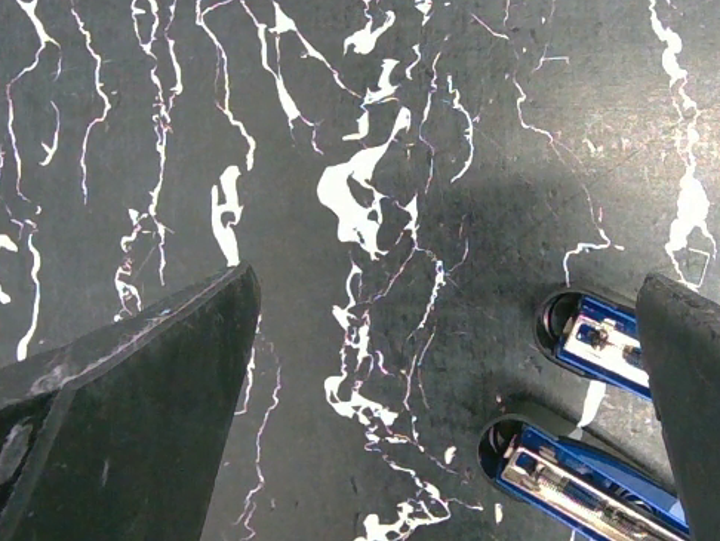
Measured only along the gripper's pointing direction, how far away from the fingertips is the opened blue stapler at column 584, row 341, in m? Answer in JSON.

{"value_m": 0.018}

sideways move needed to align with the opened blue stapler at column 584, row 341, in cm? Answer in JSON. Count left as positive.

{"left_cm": -4.6}

